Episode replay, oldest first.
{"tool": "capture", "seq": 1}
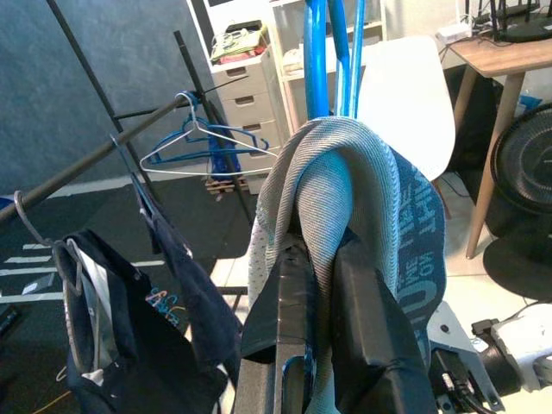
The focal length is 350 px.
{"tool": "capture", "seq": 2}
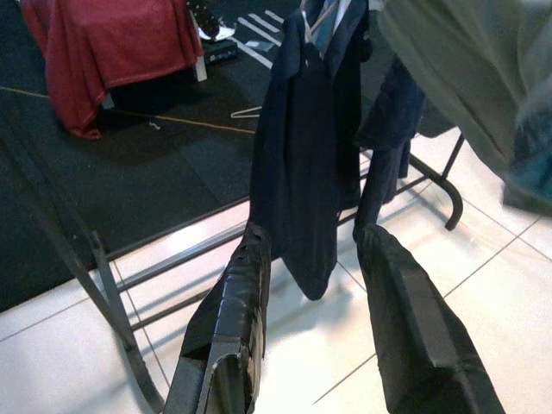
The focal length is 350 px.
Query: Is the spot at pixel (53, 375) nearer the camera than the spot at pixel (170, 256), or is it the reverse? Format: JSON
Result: {"result": "spot at pixel (53, 375)"}
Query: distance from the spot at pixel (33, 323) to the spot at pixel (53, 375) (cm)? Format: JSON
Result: {"result_cm": 15.2}
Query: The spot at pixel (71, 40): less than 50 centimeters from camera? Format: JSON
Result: {"result": false}
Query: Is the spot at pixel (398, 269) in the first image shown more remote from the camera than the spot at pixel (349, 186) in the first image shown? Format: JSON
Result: {"result": true}
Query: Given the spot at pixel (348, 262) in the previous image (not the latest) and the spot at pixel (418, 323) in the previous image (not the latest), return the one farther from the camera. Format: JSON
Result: {"result": "spot at pixel (418, 323) in the previous image (not the latest)"}
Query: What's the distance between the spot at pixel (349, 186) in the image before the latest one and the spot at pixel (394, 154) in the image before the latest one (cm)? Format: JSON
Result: {"result_cm": 1.8}
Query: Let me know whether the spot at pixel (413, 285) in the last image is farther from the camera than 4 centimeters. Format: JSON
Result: {"result": true}
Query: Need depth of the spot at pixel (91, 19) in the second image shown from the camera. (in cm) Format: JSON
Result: {"result_cm": 105.7}
